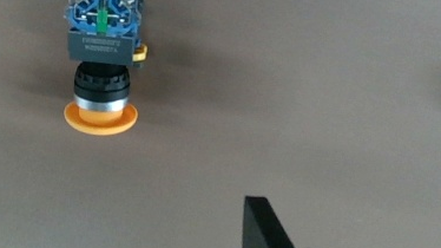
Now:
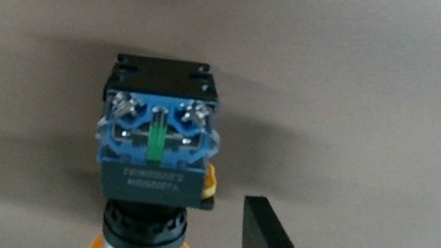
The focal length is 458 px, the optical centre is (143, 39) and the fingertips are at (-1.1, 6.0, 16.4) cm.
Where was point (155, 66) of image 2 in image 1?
out of view
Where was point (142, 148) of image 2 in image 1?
[93, 24]
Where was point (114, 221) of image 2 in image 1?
[80, 78]
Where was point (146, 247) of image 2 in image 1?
[101, 93]
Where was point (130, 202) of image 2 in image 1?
[88, 62]
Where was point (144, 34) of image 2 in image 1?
out of view
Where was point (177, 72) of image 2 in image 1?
out of view
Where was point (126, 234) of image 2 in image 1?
[87, 85]
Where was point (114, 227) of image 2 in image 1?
[80, 82]
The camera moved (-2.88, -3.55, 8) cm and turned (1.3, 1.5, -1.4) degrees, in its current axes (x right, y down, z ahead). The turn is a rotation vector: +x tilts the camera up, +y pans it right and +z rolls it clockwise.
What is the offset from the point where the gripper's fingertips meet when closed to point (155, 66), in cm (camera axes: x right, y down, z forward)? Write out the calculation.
Same point in image 1: out of view, so can't triangulate
Depth by eye ~ 14.9 cm
Right of the camera = (x - centre x) * depth / focal length = (155 - 143) * 14.9 / 458 = 0.4 cm
Down from the camera = (y - centre y) * depth / focal length = (66 - 39) * 14.9 / 458 = 0.9 cm
From the fingertips = (right, down, depth) - fingertips = (0.4, 0.9, 14.9) - (-1.1, 6.0, 16.4) = (1.5, -5.1, -1.5) cm
Would closing now pinch that exact spot? no
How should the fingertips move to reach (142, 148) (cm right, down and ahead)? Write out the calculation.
Same point in image 1: (93, 24)
Lens distortion: small
Corrected for the turn = (93, 24) rotated by (-1.3, -1.5, 1.4) degrees = (81, 33)
Shift in y = 33 - 148 = -115 px
Pixels from centre = 33 - 39 = -6 px
Depth = (focal length * move down - pixels from centre * move ahead) / shift = (458 * (-3.55) - (-6) * 8) / (-115) = (-1625.9 - (-48)) / (-115) = -1577.9 / (-115) = 13.7 cm
Right of the camera = (x - centre x) * depth / focal length = (142 - 143) * 13.7 / 458 = 0.0 cm
Down from the camera = (y - centre y) * depth / focal length = (148 - 39) * 13.7 / 458 = 3.3 cm
From the fingertips = (right, down, depth) - fingertips = (0.0, 3.3, 13.7) - (-1.1, 6.0, 16.4) = (1.1, -2.7, -2.7) cm
Would closing now pinch that exact spot? no
